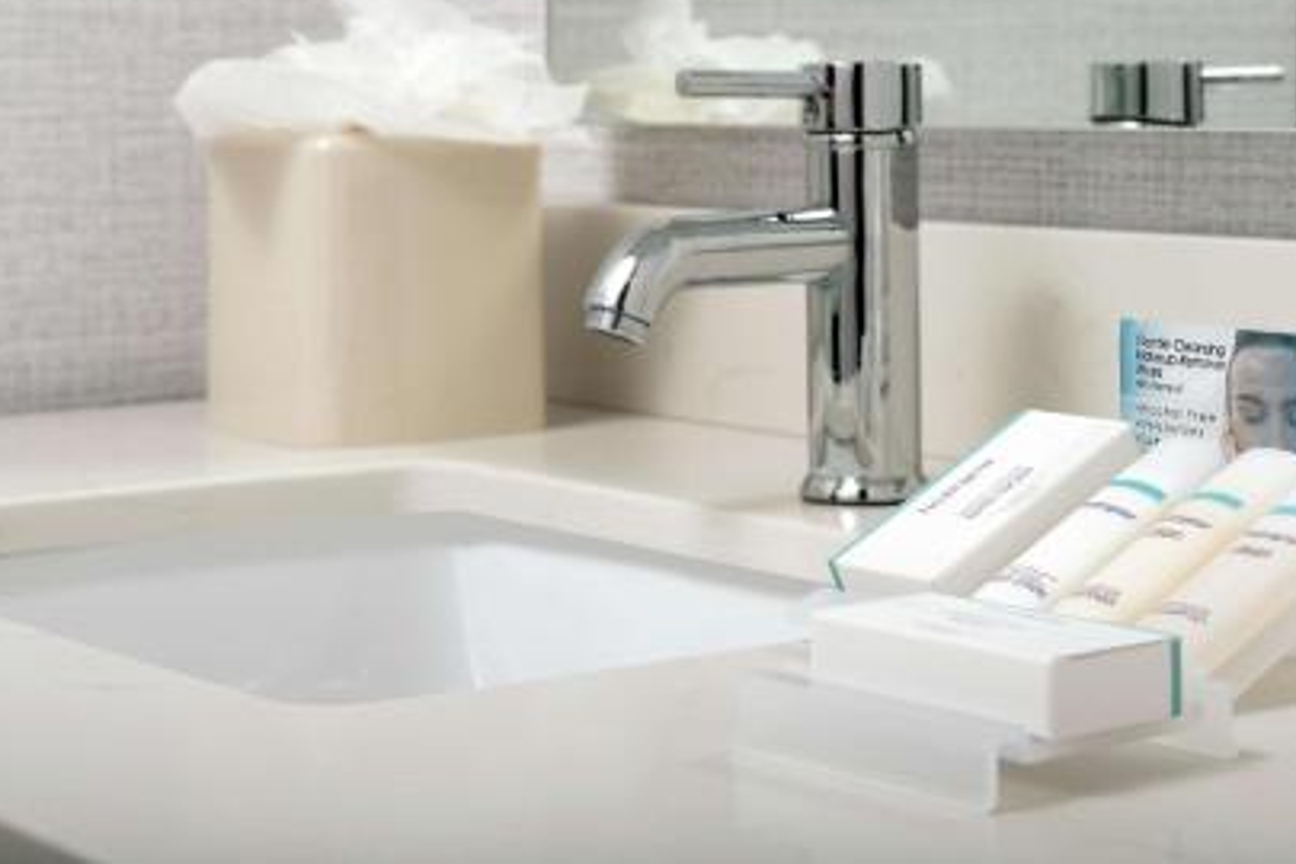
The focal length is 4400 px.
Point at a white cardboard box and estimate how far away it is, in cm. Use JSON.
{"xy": [1000, 664], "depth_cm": 125.6}
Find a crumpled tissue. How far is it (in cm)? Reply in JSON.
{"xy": [385, 78], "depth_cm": 194.1}
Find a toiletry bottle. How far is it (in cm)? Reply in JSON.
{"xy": [1278, 561], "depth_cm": 137.7}
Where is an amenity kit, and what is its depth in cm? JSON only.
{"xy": [1099, 606], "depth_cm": 138.6}
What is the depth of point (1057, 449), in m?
1.497
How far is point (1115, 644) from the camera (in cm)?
126.5
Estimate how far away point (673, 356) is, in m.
2.008
